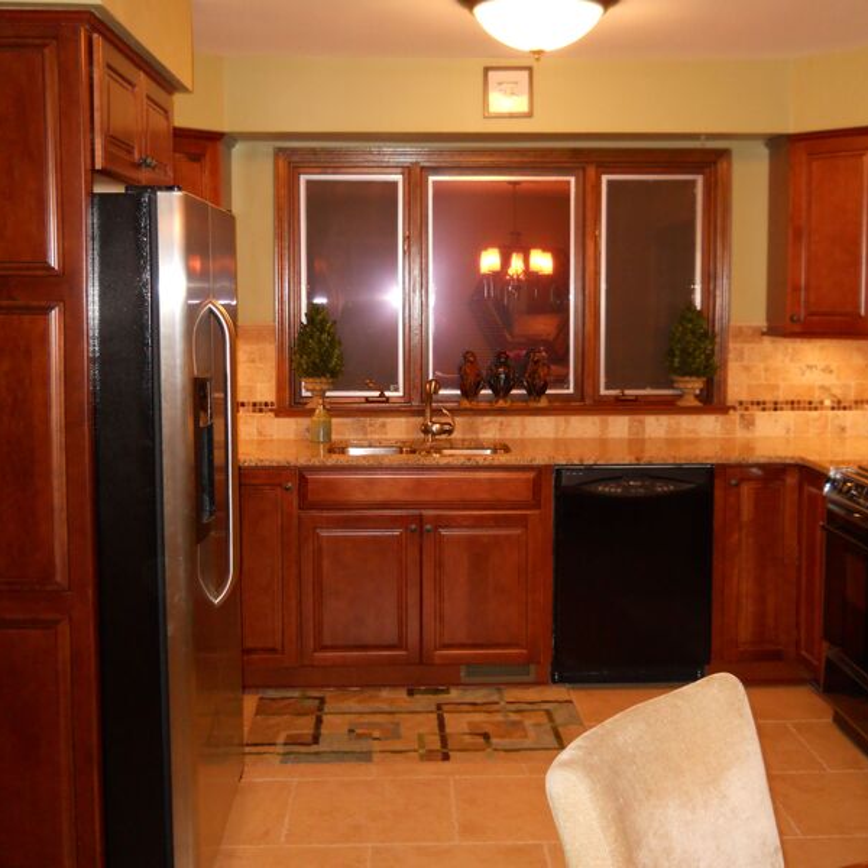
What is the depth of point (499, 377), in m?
5.477
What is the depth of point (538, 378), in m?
5.488
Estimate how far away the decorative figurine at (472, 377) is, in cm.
546.5
